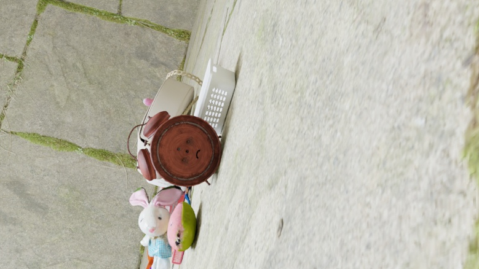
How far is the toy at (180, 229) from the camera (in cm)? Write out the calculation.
Endpoints: (185, 201), (177, 251)
True size ≈ 9.2 cm
Size in pixels = √((185 − 177)² + (251 − 201)²) = 51 px
Focal length ≈ 560 px
Distance from the camera = focal length × true size ÷ size in pixels = 560 × 9.2 ÷ 51 = 101.0 cm
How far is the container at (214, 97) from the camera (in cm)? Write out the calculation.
Endpoints: (233, 71), (216, 132)
True size ≈ 11.4 cm
Size in pixels = √((233 − 216)² + (132 − 71)²) = 63 px
Distance from the camera = focal length × true size ÷ size in pixels = 560 × 11.4 ÷ 63 = 101.3 cm
